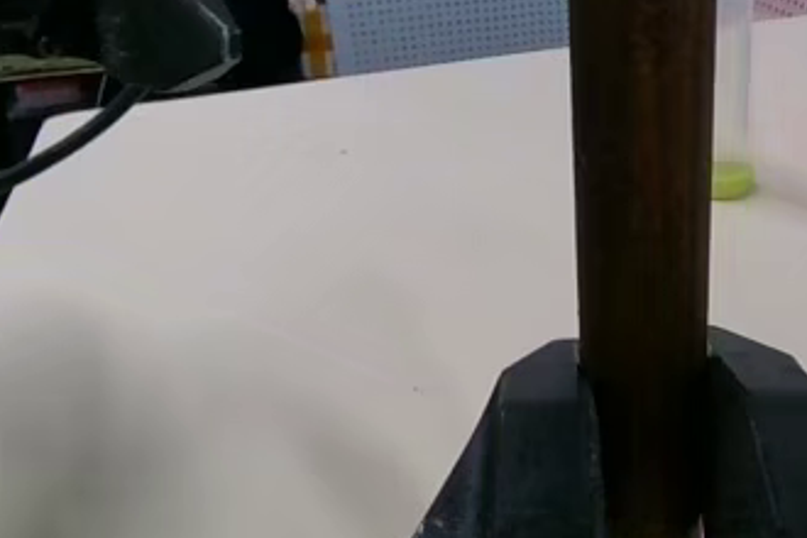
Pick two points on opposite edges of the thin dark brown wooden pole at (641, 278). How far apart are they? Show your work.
Actual size ≈ 1.1 cm
Edges: (578, 278), (707, 278)
Size in pixels = 707 - 578 = 129 px
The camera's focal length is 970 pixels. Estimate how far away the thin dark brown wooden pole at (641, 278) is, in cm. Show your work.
Distance = focal length * actual size / size in pixels = 970 * 1.1 / 129 = 8.3 cm
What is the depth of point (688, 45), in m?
0.076
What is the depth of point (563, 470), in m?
0.074
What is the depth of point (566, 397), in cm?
8.4
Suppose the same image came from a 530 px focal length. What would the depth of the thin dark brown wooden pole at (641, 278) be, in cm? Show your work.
Distance = focal length * actual size / size in pixels = 530 * 1.1 / 129 = 4.5 cm
